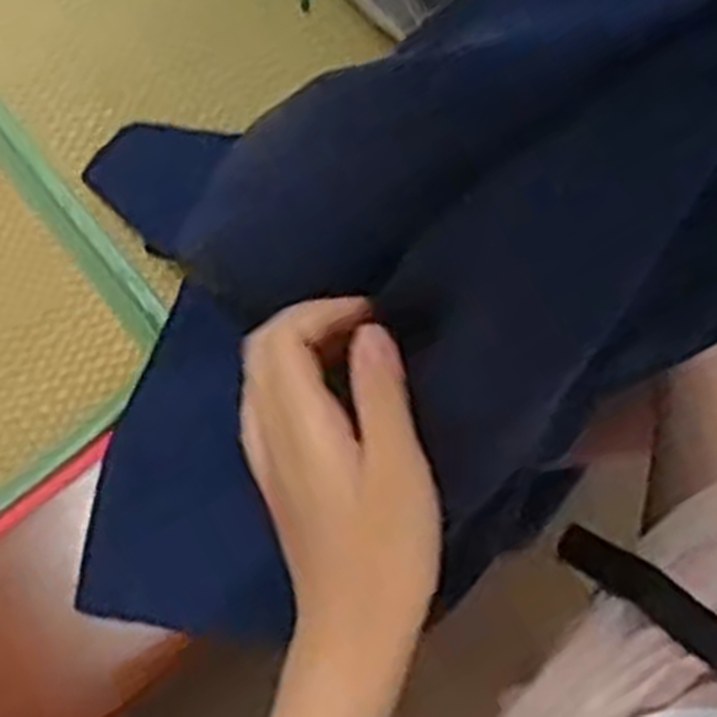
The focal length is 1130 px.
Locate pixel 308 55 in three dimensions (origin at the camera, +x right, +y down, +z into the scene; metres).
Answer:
(-0.035, -0.212, 0.772)

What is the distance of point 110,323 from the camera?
0.734 m

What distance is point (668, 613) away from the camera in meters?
0.604

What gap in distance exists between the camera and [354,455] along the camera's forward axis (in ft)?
1.299

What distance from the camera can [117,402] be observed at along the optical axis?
2.321ft

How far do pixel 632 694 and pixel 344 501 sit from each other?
0.879ft

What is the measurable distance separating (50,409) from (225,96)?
236mm

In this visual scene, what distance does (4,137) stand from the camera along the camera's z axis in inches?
30.42

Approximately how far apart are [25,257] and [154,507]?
219 millimetres

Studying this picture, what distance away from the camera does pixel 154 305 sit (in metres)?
0.727

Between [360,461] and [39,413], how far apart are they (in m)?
0.381

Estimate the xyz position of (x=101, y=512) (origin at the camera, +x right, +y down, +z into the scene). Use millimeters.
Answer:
(-138, 80, 636)

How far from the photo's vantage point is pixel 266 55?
2.551ft

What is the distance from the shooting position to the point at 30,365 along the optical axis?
734mm

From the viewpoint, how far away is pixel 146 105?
30.34 inches

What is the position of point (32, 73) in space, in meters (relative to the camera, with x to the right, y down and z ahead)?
(-0.228, -0.200, 0.784)

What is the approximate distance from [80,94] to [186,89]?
74mm

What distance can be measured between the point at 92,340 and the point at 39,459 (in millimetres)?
79
